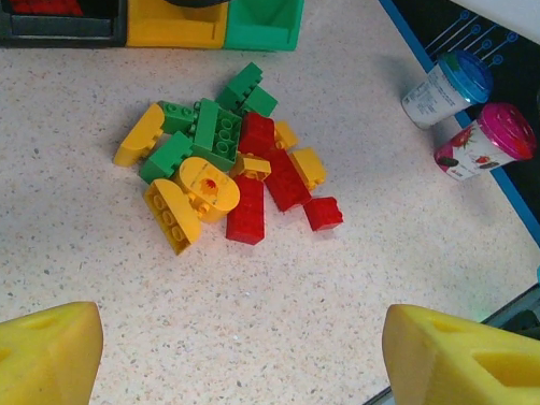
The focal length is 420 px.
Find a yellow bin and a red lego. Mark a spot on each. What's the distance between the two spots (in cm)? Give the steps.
Yellow bin: at (157, 23), depth ≈ 43.6 cm
Red lego: at (325, 216), depth ≈ 45.0 cm
Offset in the image plane ≈ 27.0 cm
Depth offset = 45.0 − 43.6 = 1.4 cm
Straight-line distance = √(offset in the image plane² + depth offset²) = √(27.0² + 1.4²) = 27.0 cm
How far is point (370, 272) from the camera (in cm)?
46.9
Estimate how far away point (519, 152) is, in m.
0.57
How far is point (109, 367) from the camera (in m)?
0.30
